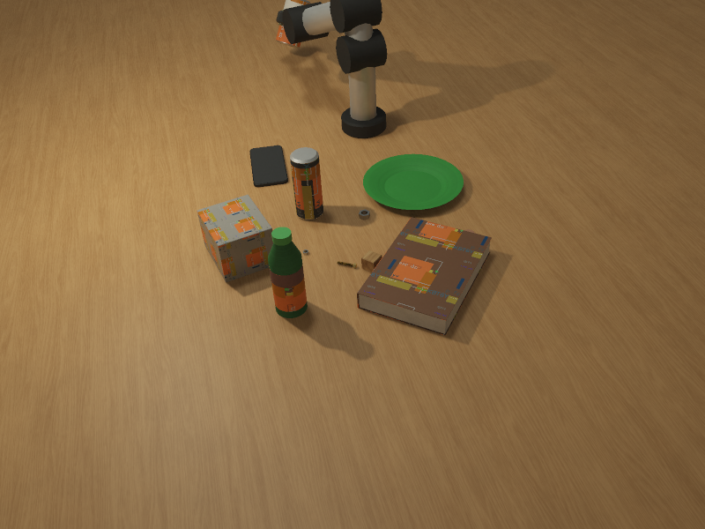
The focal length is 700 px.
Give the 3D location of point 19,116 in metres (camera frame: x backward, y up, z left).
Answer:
(-1.723, 0.363, 0.819)

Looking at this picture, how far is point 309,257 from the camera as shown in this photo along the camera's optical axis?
1.26 meters

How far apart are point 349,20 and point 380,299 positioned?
62.6 centimetres

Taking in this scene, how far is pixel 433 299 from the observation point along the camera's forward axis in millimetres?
1114

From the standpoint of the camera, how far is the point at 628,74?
69.12 inches

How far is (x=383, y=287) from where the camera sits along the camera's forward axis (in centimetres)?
113.9

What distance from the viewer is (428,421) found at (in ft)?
3.20

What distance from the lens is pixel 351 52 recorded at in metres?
1.44

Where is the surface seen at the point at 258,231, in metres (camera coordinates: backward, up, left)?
(-1.189, 0.056, 0.160)

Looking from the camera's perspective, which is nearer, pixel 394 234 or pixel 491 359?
pixel 491 359

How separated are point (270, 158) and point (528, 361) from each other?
0.74 metres

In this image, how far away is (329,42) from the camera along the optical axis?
1986 millimetres

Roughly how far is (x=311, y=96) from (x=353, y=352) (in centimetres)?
86.6

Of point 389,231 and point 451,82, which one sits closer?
point 389,231

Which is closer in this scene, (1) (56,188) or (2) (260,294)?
(2) (260,294)

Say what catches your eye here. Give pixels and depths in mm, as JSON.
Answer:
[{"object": "book", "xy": [425, 275], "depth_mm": 1158}, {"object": "can", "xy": [307, 182], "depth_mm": 1286}, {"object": "phone", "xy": [268, 166], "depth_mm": 1485}, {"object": "box", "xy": [236, 237], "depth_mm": 1178}]

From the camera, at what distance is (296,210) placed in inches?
52.97

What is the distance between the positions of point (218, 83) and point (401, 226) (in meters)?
0.78
